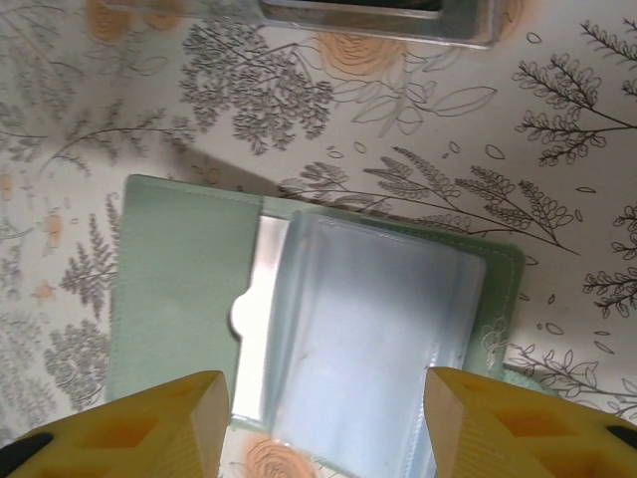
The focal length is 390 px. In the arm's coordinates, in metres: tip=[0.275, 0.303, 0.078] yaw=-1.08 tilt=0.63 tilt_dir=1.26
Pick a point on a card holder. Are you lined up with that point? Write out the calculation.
Card holder: at (378, 329)
Spot straight below the gripper: (393, 333)
Gap right in the image: about -0.006 m
Gap up in the image: about 0.001 m
Image right, in the arm's axes = (cos(yaw), sin(yaw)) = (cos(-1.08), sin(-1.08)) = (0.471, -0.882)
Image up, in the arm's axes = (-sin(yaw), cos(yaw)) = (0.882, 0.471)
Move = gap right * image right + gap up * image up = -0.006 * (0.471, -0.882) + 0.001 * (0.882, 0.471) = (-0.002, 0.006) m
Target = tip + move = (0.275, 0.303) + (-0.002, 0.006) = (0.273, 0.309) m
Distance to move = sqrt((-0.002)^2 + 0.006^2) = 0.006 m
Lined up (within 0.02 m)? 0.006 < 0.02, so yes
